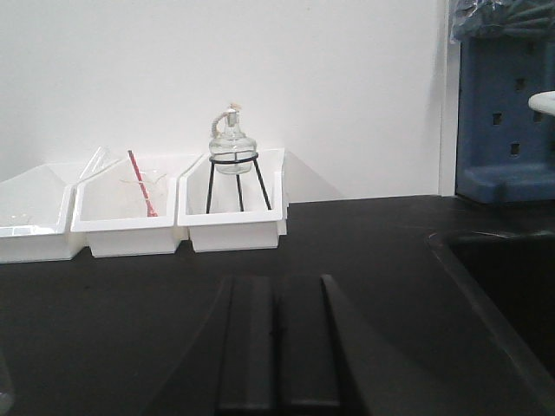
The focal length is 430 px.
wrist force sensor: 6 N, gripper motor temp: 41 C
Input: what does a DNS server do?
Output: Translates domain names to IP addresses
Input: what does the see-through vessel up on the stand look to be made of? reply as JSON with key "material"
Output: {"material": "glass"}
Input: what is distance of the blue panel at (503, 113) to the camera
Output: 75.7 centimeters
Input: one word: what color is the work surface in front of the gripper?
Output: Black
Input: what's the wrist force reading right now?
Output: 6 N
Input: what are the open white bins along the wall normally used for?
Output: Holding or sorting items
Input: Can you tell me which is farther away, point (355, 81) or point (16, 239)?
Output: Point (355, 81)
